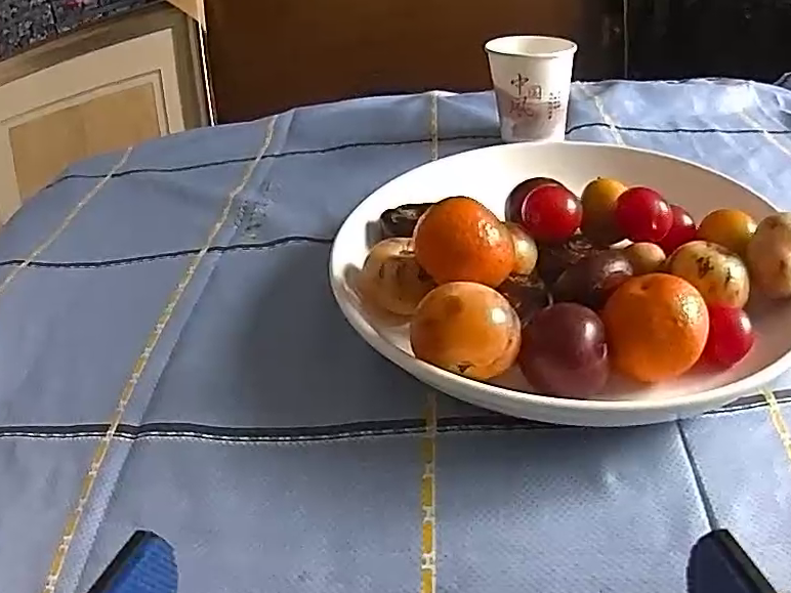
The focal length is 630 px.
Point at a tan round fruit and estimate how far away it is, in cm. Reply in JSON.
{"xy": [465, 329], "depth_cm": 23.9}
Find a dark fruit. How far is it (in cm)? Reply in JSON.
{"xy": [561, 347], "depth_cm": 24.3}
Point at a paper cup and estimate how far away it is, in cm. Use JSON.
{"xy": [528, 65], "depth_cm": 43.6}
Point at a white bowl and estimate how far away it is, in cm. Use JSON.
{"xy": [488, 171], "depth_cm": 40.2}
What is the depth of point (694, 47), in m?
1.09
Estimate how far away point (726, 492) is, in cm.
22.9
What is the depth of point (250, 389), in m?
0.30
